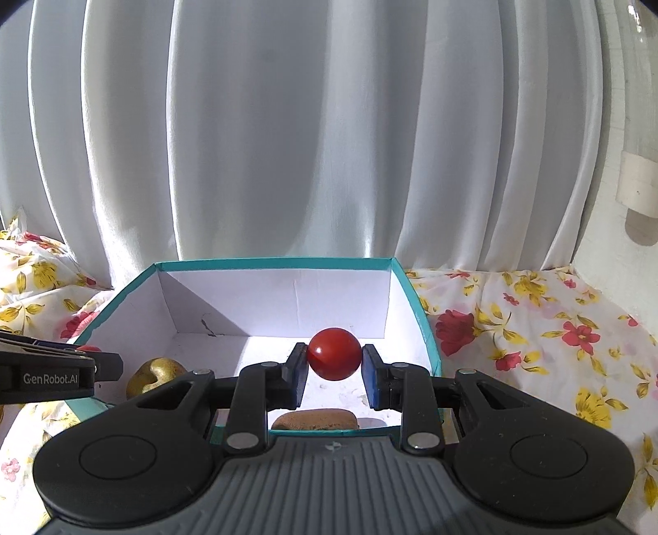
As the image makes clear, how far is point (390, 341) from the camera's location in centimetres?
34.5

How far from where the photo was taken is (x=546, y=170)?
16.13 inches

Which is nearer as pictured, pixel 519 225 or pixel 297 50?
pixel 297 50

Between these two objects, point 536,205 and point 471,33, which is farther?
point 536,205

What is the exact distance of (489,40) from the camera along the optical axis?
0.293 meters

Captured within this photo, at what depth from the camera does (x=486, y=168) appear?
0.402 metres

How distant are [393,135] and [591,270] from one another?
0.468 metres

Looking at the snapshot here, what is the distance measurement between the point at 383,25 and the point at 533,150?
0.298m

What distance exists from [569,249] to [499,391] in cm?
61.3

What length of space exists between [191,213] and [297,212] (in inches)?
6.31

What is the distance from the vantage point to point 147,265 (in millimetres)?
457

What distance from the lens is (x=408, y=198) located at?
1.440 ft

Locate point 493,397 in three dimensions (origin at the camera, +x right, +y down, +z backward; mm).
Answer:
(46, 34, -74)

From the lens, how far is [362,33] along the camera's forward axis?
1.010 feet

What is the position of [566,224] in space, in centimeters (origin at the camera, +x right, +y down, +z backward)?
(44.9, -10.3, -45.7)

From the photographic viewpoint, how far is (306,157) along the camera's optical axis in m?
0.409

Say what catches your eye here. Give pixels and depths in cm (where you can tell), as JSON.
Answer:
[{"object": "flowered cloth", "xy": [534, 329], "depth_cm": 36.3}, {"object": "tube fitting", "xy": [637, 184]}, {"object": "white curtain", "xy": [288, 143], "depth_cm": 39.5}]

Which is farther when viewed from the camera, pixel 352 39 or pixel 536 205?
pixel 536 205
